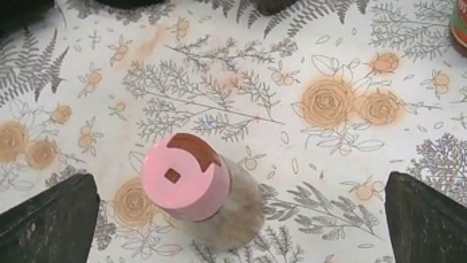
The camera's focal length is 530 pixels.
### What's the approach distance from the fingertips to the pink-lidded shaker at 210,195?
0.081 m

### does the gripper need to shift left to line up with the pink-lidded shaker at 210,195
yes

